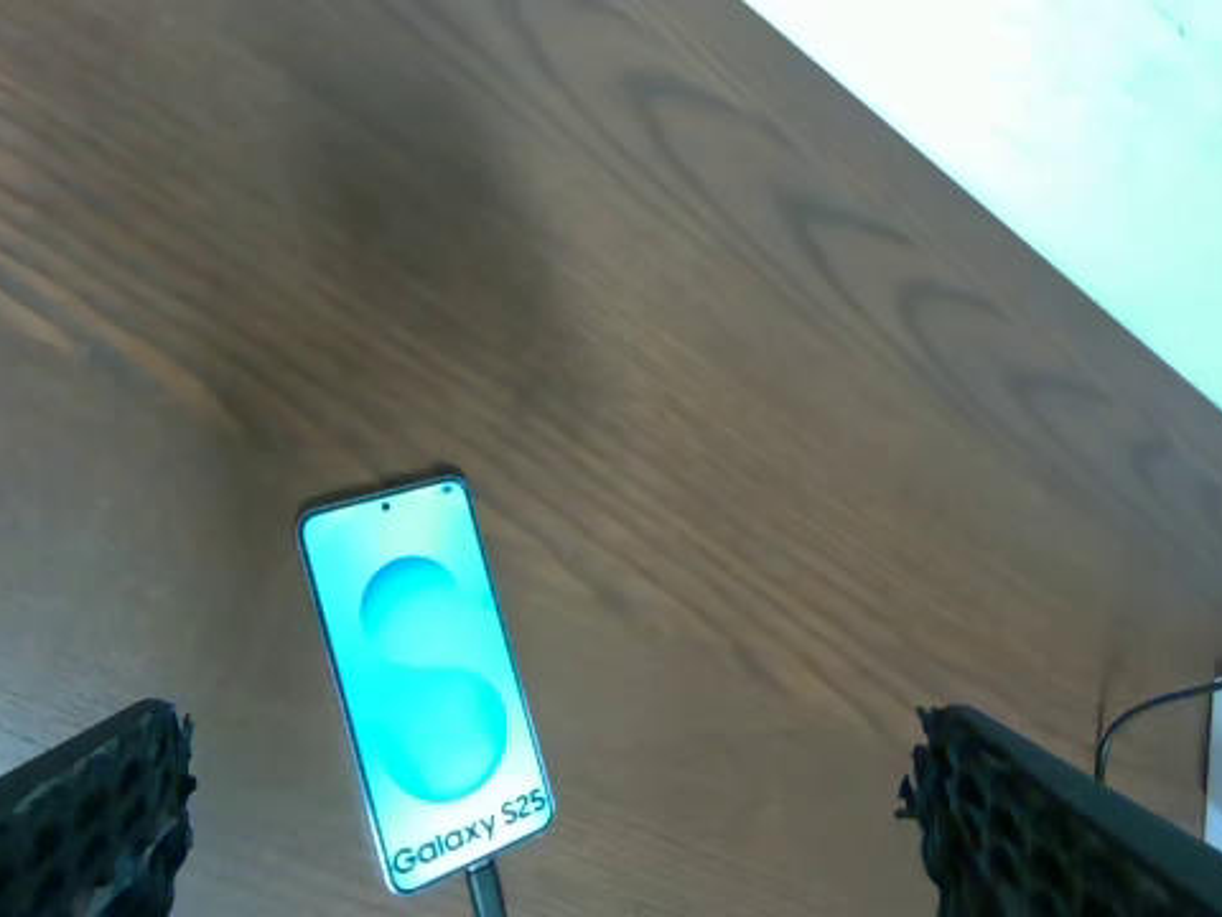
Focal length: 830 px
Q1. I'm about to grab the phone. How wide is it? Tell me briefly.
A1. Around 67 mm, I'd say.

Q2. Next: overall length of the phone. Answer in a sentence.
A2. It measures roughly 146 mm.

